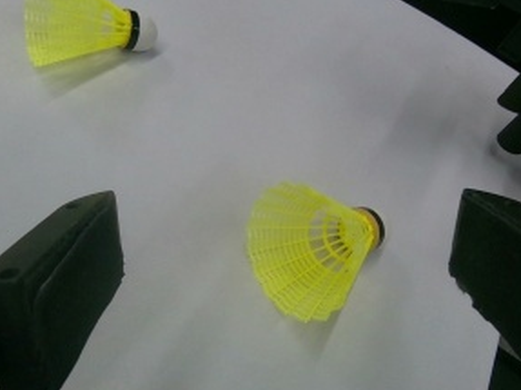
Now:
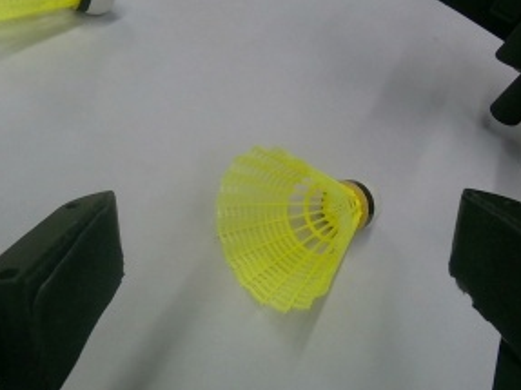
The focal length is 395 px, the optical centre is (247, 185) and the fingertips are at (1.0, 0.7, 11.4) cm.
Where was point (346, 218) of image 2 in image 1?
[360, 243]
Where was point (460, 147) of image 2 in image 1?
[466, 174]
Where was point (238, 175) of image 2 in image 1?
[267, 203]
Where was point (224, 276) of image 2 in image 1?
[251, 289]
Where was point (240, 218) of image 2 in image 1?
[267, 239]
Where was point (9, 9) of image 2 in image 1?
[68, 50]
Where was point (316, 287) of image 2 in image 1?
[333, 302]
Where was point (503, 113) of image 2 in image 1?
[509, 142]
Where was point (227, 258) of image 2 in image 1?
[256, 274]
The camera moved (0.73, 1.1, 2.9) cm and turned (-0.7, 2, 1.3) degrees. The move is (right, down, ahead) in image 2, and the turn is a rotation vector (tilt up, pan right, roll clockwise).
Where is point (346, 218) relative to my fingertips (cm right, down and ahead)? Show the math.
Same point in image 1: (360, 243)
Lens distortion: small
Without the rotation = (360, 243) rotated by (0.7, -2, -1.3) degrees = (346, 235)
Disparity in y = 235 - 218 = 17 px
Pixels from centre = 235 - 185 = 50 px
Depth = (focal length × move down - pixels from centre × move ahead) / disparity = (395 × 1.1 - 50 × 2.9) / 17 = (434.5 - 145) / 17 = 289.5 / 17 = 17.0 cm
Right of the camera = (x - centre x) × depth / focal length = (346 - 247) × 17.0 / 395 = 4.3 cm
Down from the camera = (y - centre y) × depth / focal length = (218 - 185) × 17.0 / 395 = 1.4 cm
Offset = (right, down, depth) - fingertips = (4.3, 1.4, 17.0) - (1.0, 0.7, 11.4) = (3.3, 0.7, 5.6) cm
If I closed now, would that point be between the fingertips? no
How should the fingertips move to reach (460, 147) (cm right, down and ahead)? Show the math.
Same point in image 1: (466, 174)
Lens distortion: small
Without the rotation = (466, 174) rotated by (0.7, -2, -1.3) degrees = (448, 165)
Disparity in y = 165 - 147 = 18 px
Pixels from centre = 165 - 185 = -20 px
Depth = (focal length × move down - pixels from centre × move ahead) / disparity = (395 × 1.1 - (-20) × 2.9) / 18 = (434.5 - (-58)) / 18 = 492.5 / 18 = 27.4 cm
Right of the camera = (x - centre x) × depth / focal length = (460 - 247) × 27.4 / 395 = 14.8 cm
Down from the camera = (y - centre y) × depth / focal length = (147 - 185) × 27.4 / 395 = -2.6 cm
Offset = (right, down, depth) - fingertips = (14.8, -2.6, 27.4) - (1.0, 0.7, 11.4) = (13.8, -3.3, 16.0) cm
If I closed now, would that point be between the fingertips? no
